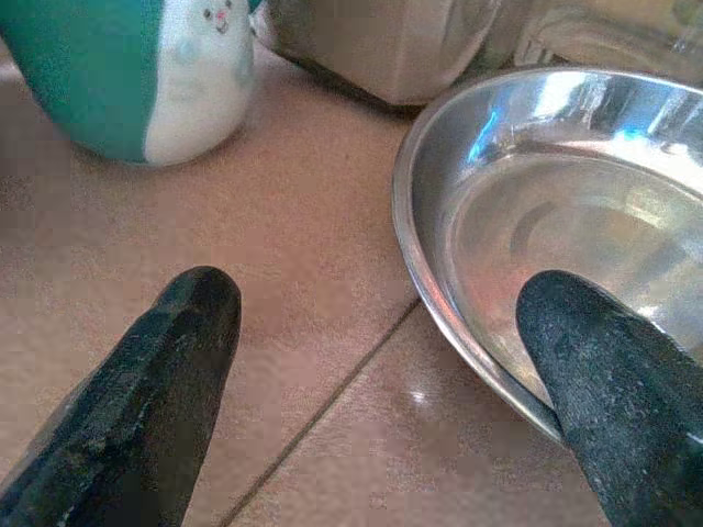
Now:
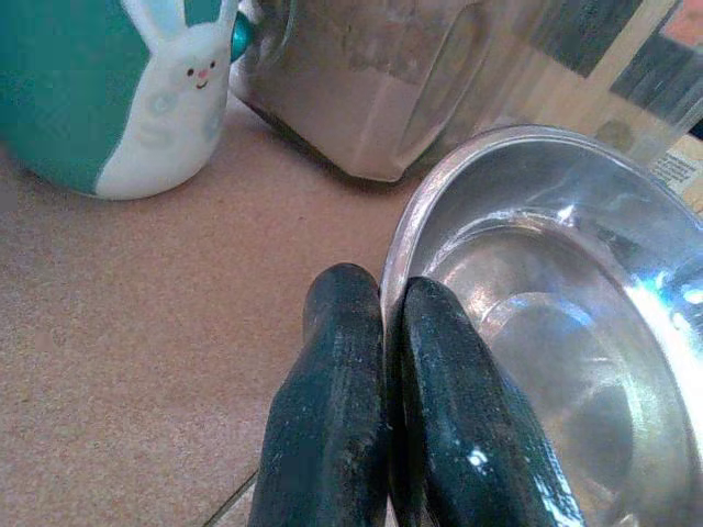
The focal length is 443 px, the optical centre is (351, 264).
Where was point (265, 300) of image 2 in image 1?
[320, 239]
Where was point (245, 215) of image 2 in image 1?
[290, 162]
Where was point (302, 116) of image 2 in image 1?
[334, 52]
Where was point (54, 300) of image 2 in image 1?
[124, 262]
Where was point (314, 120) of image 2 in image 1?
[346, 53]
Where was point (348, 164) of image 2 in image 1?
[388, 93]
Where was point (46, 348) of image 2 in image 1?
[124, 305]
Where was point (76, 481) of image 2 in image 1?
hidden
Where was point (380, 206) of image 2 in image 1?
hidden
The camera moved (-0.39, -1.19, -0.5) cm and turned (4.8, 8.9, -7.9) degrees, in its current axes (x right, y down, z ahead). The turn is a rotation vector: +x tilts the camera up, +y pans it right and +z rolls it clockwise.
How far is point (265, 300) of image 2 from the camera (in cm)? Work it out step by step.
In image 1: (320, 239)
Lens distortion: small
Without the rotation = (320, 239) rotated by (-4.8, -8.9, 7.9) degrees = (251, 267)
Shift in y = 267 - 300 = -33 px
Pixels from centre = 267 - 264 = 3 px
Depth = (focal length * move down - pixels from centre * move ahead) / shift = (443 * (-1.19) - 3 * (-0.5)) / (-33) = (-527.17 - (-1.5)) / (-33) = -525.67 / (-33) = 15.9 cm
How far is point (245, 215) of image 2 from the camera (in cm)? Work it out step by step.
In image 1: (290, 162)
Lens distortion: small
Without the rotation = (290, 162) rotated by (-4.8, -8.9, 7.9) degrees = (232, 186)
Shift in y = 186 - 215 = -29 px
Pixels from centre = 186 - 264 = -78 px
Depth = (focal length * move down - pixels from centre * move ahead) / shift = (443 * (-1.19) - (-78) * (-0.5)) / (-29) = (-527.17 - 39) / (-29) = -566.17 / (-29) = 19.5 cm
